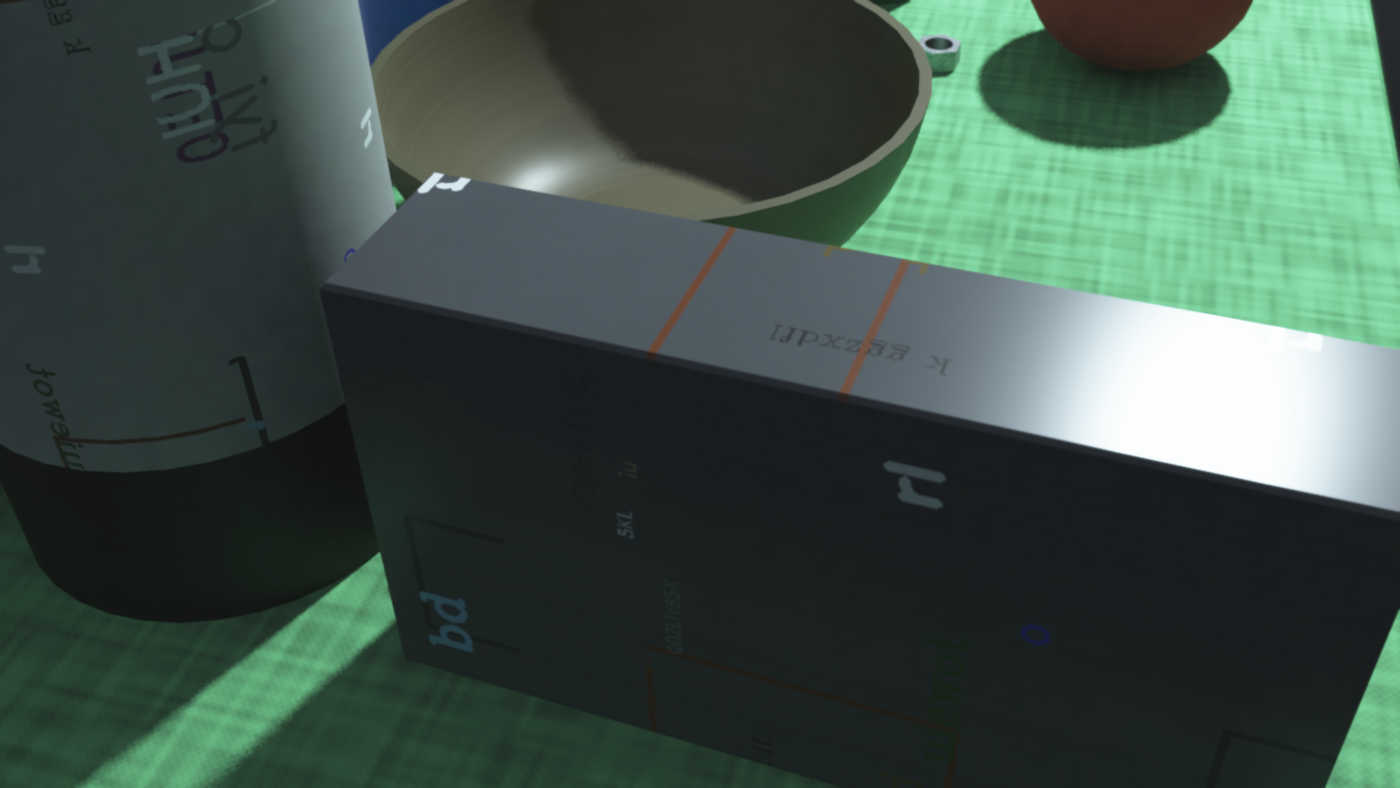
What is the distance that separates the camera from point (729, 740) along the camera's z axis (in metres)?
0.252

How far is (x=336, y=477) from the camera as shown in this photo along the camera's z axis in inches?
10.94

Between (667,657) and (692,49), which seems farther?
(692,49)

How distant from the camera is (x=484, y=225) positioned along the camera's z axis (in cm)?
23.1

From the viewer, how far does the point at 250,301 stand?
24.5 cm

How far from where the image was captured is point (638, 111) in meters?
0.410

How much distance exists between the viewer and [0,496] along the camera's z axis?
1.026 ft

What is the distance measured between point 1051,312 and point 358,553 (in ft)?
0.499

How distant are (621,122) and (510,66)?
0.035 metres

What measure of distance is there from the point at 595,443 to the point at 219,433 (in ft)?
0.261

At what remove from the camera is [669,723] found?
0.256 meters

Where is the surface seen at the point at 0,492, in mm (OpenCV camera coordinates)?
(-152, 21, 314)

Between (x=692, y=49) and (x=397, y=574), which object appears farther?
(x=692, y=49)

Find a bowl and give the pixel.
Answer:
[663,106]

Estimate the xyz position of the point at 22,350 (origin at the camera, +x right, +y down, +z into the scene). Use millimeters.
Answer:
(-114, -7, 242)

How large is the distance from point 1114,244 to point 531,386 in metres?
0.214

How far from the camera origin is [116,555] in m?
0.272

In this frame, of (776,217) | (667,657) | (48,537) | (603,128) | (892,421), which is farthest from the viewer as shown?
(603,128)
